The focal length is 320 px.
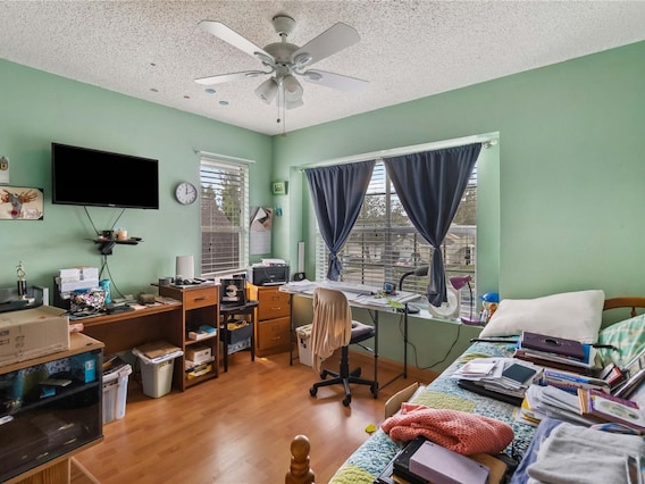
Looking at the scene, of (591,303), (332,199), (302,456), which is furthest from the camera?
(332,199)

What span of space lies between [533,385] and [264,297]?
2.73 metres

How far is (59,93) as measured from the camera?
2.59 metres

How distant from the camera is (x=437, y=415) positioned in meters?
1.07

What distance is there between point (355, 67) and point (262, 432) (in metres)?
2.76

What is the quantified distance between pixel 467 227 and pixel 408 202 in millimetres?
608

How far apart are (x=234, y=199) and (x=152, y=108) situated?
1.25 meters

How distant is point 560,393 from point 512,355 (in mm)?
586

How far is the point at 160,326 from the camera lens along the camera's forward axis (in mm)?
3072

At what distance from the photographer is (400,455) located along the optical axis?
3.19ft

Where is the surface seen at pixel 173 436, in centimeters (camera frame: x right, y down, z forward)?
(-102, 134, 220)

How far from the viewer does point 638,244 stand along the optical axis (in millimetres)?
2060

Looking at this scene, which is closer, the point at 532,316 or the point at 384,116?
the point at 532,316

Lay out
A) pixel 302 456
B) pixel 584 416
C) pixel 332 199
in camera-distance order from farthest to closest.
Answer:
pixel 332 199 > pixel 584 416 > pixel 302 456

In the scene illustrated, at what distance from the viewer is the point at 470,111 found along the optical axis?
2715 millimetres

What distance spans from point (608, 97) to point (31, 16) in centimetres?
368

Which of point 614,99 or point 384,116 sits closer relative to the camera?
point 614,99

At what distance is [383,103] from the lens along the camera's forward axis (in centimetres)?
316

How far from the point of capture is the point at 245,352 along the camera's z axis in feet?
12.1

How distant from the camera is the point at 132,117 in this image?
9.79ft

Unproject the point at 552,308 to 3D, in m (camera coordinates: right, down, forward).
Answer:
(1.54, 0.45, 2.10)

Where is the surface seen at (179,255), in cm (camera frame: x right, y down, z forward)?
(-148, 14, 334)
